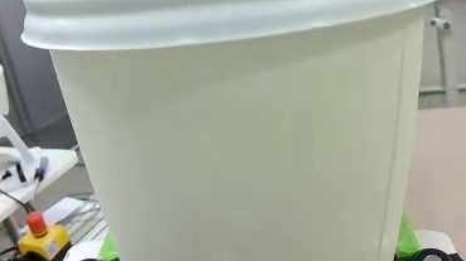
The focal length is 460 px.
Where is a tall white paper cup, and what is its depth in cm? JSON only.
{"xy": [238, 68], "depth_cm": 6.1}
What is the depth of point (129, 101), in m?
0.066
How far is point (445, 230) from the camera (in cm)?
46.6
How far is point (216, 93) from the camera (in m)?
0.063
